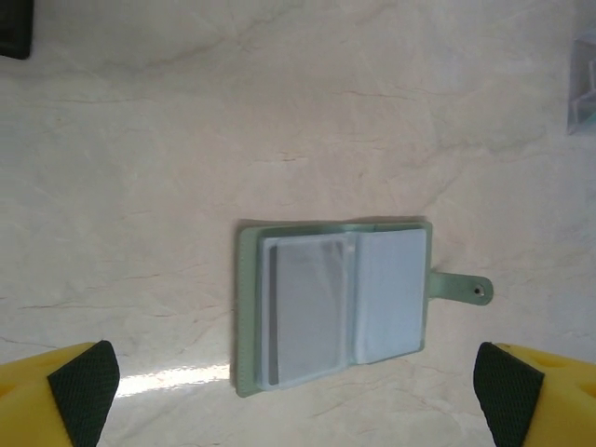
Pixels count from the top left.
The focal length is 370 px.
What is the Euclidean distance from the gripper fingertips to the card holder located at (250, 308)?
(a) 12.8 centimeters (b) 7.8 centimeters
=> a
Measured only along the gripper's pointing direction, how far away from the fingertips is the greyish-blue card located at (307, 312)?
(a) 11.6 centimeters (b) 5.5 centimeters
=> a
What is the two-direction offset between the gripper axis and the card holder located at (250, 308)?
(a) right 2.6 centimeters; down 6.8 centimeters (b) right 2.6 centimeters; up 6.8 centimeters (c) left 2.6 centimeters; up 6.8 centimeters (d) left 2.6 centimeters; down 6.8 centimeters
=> d
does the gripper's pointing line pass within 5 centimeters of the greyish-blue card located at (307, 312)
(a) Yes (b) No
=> b
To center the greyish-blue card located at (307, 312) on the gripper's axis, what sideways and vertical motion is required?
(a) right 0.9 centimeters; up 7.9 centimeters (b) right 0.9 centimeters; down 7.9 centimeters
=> b
